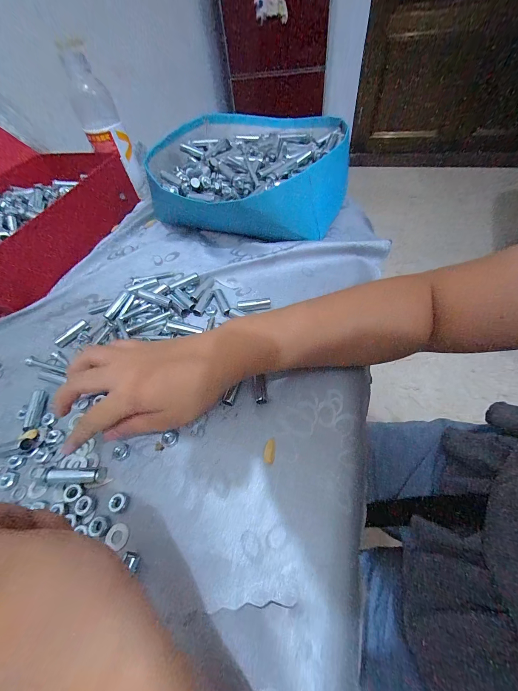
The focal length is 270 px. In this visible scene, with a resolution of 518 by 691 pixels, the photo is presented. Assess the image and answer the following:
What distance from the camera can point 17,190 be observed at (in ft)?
1.437

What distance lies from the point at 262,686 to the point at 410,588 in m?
0.266

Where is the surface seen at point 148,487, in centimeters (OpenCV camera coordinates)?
(-8.9, 11.5, 21.6)

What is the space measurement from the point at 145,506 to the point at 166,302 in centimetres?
20.7

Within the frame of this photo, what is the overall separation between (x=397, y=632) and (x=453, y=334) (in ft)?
1.126

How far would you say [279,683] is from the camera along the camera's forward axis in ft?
0.493

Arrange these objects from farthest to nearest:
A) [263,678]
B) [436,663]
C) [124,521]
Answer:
[436,663] > [124,521] > [263,678]

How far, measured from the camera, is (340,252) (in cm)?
34.7

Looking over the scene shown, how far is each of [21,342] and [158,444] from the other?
224 millimetres

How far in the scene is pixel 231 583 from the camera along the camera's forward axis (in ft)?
0.578

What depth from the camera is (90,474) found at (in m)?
0.216

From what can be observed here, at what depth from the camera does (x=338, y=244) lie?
34.7 centimetres

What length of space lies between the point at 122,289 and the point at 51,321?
0.090 meters

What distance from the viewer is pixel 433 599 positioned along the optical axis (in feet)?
0.981

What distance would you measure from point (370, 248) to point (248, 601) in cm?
37.1

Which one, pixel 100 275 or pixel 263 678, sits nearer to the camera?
pixel 263 678

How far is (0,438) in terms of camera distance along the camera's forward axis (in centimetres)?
24.3

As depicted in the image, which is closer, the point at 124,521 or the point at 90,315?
the point at 124,521

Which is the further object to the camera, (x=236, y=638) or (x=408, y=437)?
(x=408, y=437)

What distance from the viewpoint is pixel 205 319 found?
1.031 feet

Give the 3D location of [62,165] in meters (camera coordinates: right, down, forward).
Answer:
(-0.345, -0.316, 0.468)

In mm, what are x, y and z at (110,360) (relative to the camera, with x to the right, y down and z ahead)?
(-118, 12, 212)

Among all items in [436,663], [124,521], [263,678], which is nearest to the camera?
[263,678]
